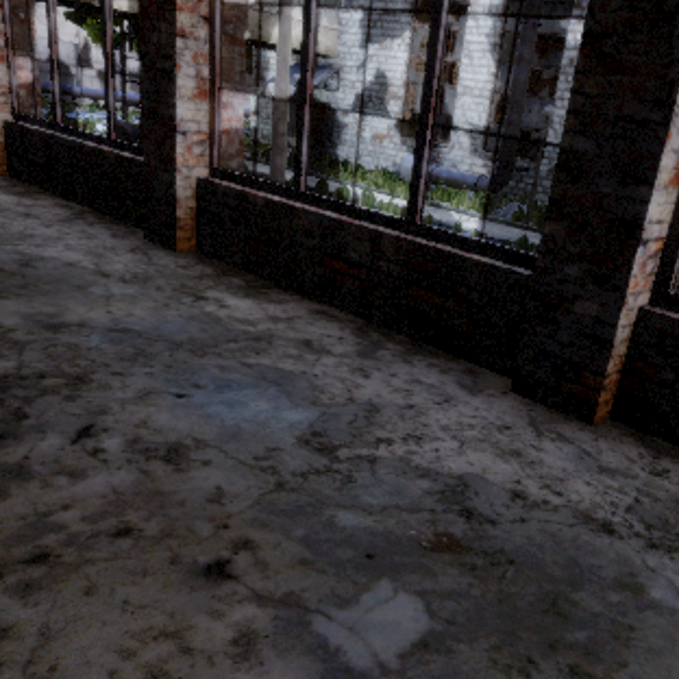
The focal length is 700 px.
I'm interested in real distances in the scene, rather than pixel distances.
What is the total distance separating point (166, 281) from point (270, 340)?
1553 millimetres

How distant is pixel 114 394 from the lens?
12.2 feet

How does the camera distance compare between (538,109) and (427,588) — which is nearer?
(427,588)

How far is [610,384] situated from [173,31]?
483 cm

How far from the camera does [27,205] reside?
8.42m

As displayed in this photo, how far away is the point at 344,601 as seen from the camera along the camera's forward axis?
2251mm

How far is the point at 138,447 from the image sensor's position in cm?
320

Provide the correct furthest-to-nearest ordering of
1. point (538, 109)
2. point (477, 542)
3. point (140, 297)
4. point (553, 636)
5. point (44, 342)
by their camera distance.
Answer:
point (538, 109)
point (140, 297)
point (44, 342)
point (477, 542)
point (553, 636)

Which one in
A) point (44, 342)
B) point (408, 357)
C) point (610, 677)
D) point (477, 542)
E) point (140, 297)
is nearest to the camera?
point (610, 677)

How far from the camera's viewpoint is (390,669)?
6.44ft

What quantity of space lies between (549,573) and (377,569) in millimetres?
659

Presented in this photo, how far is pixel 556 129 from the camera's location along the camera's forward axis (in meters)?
25.2

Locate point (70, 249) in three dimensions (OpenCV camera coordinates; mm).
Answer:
(-2303, -731, 6677)

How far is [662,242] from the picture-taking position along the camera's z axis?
377 cm

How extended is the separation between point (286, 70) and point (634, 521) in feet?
71.0

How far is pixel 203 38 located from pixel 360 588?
18.5 ft

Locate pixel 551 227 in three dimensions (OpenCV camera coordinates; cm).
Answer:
(123, -62, 396)

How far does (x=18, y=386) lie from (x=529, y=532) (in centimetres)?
262

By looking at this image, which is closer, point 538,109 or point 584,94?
point 584,94

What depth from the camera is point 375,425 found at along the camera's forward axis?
3.64 m

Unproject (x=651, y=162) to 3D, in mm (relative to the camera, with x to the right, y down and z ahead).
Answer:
(1598, -883, 3488)

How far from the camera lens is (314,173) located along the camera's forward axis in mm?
27906

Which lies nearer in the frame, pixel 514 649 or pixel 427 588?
pixel 514 649
